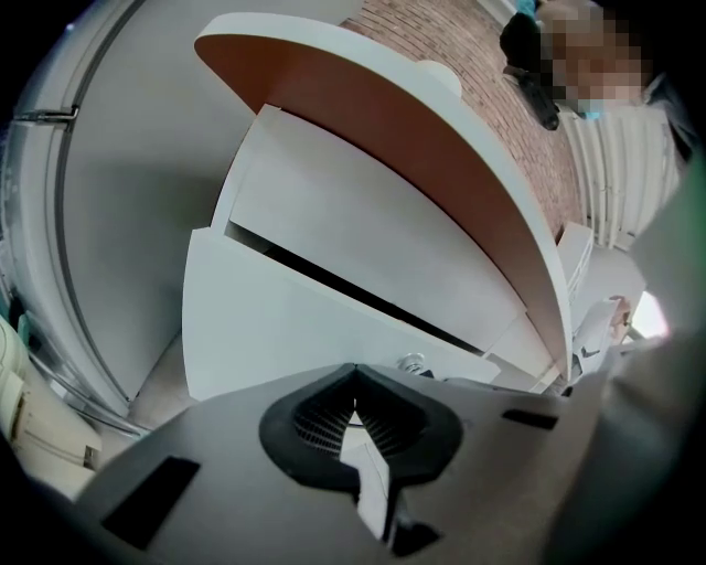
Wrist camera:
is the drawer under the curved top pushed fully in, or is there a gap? It's slightly open, with a dark gap showing along its edge.
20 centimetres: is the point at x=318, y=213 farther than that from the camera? No.
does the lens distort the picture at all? Yes, strong fisheye curve with dark corners.
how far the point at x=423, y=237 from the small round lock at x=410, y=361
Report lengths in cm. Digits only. 9.3
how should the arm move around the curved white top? Go slowly and keep clear of its edge.
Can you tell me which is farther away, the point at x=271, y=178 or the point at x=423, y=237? point at x=423, y=237
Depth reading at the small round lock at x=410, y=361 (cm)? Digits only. 11.8
